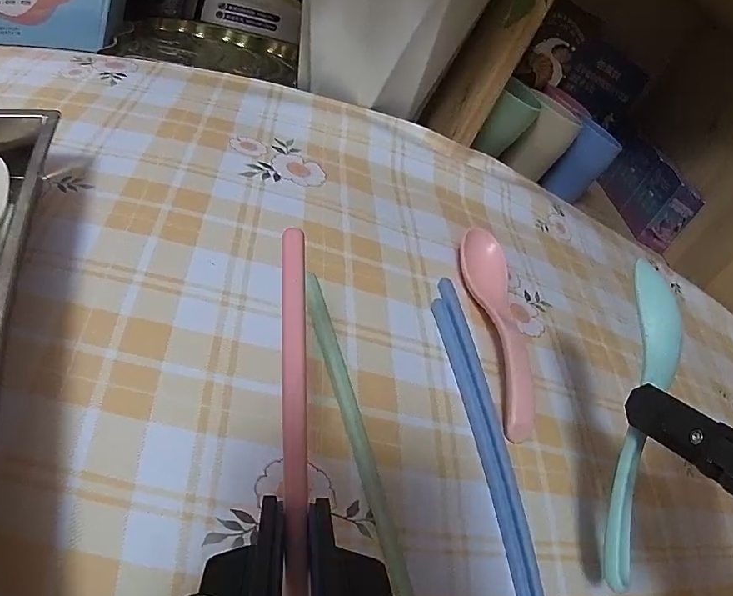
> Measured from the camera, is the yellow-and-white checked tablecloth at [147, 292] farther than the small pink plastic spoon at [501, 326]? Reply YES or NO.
NO.
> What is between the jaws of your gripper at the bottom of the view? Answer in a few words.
a pink chopstick
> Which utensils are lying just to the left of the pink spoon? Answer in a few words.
the blue chopsticks
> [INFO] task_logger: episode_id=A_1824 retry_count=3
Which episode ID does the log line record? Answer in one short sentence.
The episode ID is A_1824.
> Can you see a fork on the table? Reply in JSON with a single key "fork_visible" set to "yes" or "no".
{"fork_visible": "no"}
